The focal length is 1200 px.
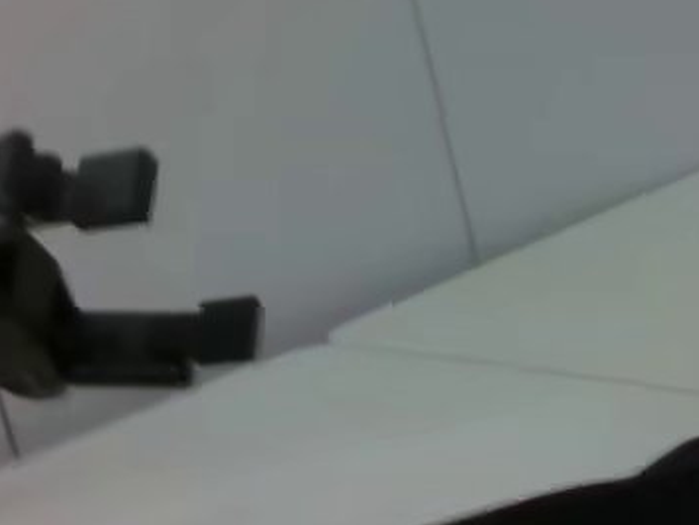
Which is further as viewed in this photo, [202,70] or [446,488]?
[202,70]

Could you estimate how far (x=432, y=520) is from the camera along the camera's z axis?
50.9 centimetres

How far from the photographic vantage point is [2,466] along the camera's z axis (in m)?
0.801

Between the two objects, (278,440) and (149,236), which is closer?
(278,440)

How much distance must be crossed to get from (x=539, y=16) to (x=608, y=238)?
20.5cm

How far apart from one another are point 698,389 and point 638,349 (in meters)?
0.082

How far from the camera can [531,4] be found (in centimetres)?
100.1

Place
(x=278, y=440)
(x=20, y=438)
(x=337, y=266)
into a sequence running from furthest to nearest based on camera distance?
(x=337, y=266), (x=20, y=438), (x=278, y=440)

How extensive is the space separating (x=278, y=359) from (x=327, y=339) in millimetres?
41

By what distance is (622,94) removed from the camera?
1.054 m

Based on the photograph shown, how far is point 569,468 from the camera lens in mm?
524

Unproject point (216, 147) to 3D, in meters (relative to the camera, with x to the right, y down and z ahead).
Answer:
(-0.096, -0.083, 0.870)

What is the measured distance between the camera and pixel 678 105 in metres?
1.085

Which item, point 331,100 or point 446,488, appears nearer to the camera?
point 446,488

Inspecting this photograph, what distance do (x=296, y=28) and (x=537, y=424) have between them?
1.385ft

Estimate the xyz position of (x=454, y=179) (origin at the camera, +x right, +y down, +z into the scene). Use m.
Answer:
(0.086, -0.068, 0.974)

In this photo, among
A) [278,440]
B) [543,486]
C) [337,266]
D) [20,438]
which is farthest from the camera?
[337,266]

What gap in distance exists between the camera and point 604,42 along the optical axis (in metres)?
1.040

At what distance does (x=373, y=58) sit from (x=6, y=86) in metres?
0.280

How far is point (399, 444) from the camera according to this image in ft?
1.996

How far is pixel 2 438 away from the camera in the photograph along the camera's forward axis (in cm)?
80.3

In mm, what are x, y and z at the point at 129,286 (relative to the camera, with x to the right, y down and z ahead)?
(-152, 16, 844)

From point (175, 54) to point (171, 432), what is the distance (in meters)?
0.278
